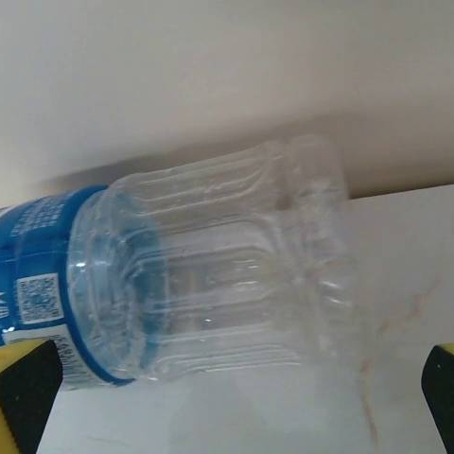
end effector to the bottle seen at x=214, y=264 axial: 5.9 cm.
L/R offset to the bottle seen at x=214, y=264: Left by 1.1 cm.
